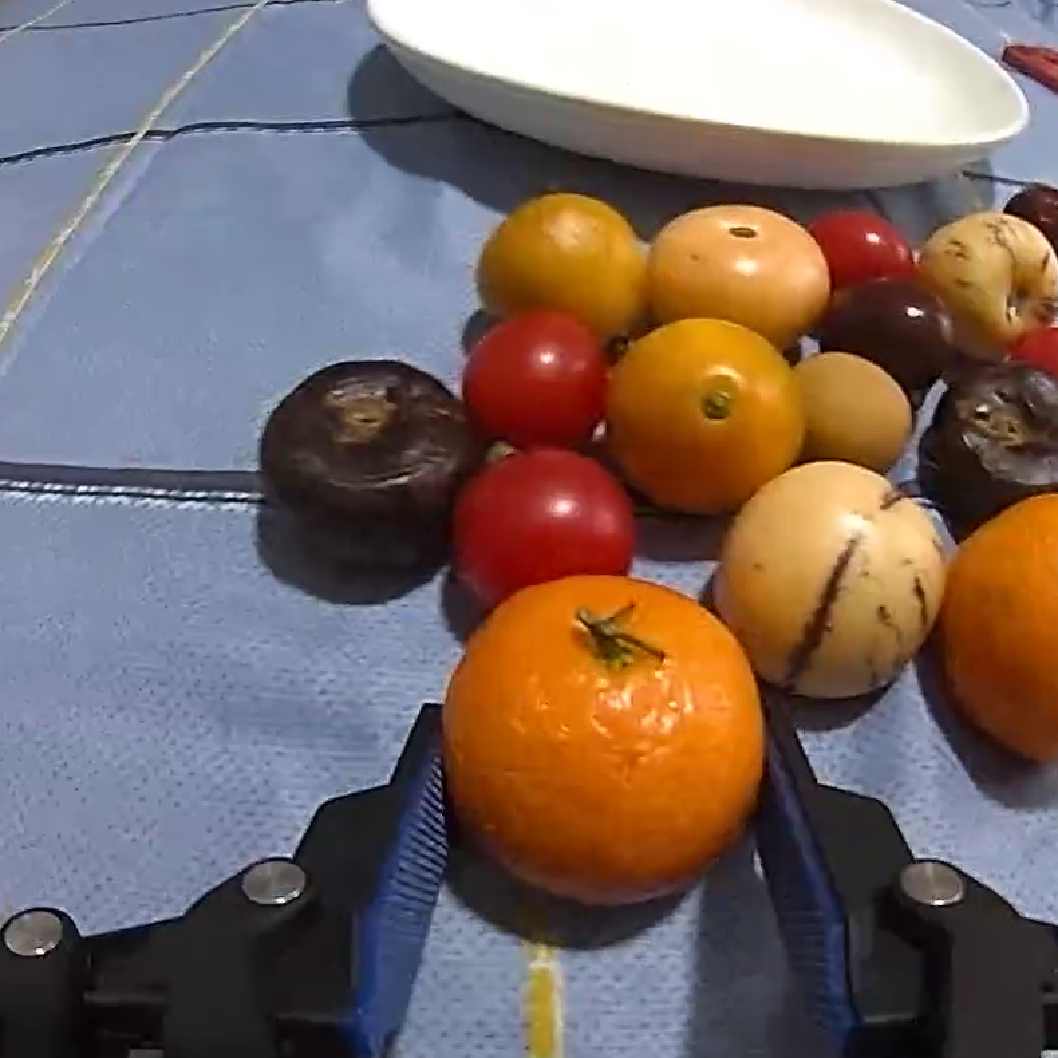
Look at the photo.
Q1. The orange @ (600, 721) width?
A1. roughly 4.0 centimeters

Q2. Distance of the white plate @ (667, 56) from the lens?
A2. roughly 30.0 centimeters

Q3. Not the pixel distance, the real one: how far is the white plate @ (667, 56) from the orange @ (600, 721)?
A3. roughly 30.0 centimeters

